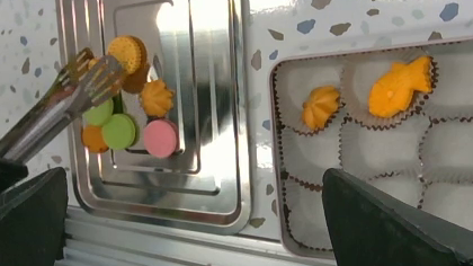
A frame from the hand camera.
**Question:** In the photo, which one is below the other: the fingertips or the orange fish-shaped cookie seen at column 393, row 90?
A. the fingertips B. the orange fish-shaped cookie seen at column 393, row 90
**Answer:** A

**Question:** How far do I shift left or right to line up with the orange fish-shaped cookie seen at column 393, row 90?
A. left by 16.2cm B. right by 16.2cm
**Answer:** B

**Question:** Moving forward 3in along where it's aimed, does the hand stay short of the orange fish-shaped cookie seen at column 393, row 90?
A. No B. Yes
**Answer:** B

